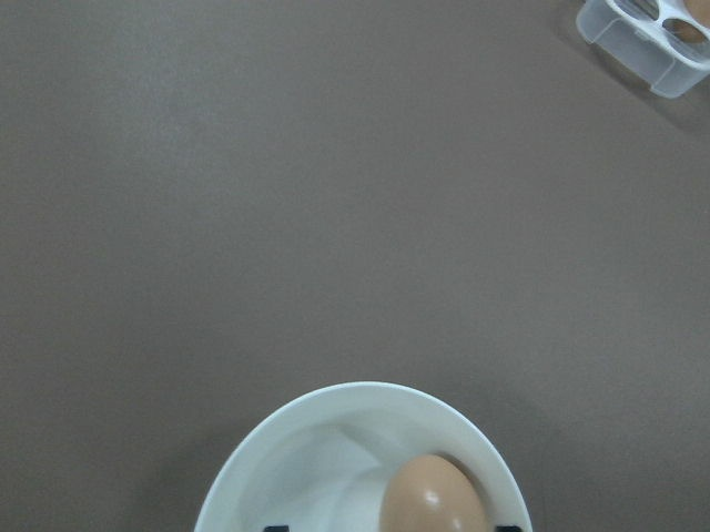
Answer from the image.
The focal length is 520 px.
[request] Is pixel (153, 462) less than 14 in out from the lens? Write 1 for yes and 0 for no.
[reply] 1
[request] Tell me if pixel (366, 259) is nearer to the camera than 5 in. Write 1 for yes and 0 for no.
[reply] 0
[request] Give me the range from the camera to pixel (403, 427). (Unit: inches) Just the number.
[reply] 8.5
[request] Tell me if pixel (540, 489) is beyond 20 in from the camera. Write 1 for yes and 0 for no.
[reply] 0
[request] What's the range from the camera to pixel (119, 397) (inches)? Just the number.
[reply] 8.4
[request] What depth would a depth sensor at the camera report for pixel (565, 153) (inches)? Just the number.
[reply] 12.8
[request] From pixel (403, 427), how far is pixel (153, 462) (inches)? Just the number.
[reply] 4.0
